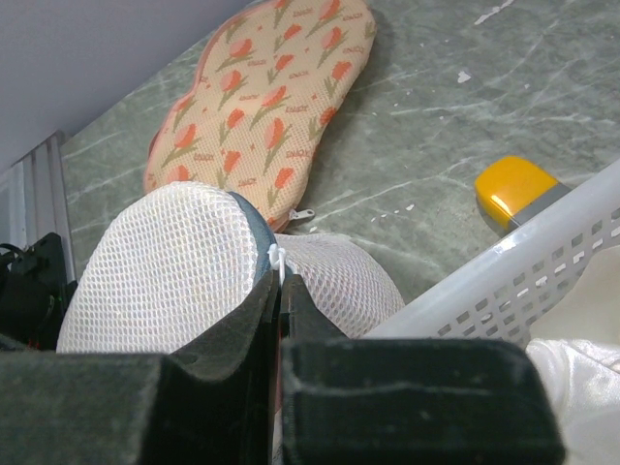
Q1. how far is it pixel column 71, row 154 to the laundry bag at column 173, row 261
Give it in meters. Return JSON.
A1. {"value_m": 0.46}

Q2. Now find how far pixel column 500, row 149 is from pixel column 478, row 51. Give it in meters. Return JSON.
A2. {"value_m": 0.11}

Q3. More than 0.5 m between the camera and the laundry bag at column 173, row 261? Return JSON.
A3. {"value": false}

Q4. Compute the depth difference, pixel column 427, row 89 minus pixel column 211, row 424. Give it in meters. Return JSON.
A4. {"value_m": 0.33}

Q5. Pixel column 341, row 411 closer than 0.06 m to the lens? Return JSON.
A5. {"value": true}

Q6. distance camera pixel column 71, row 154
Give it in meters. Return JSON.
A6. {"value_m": 0.57}

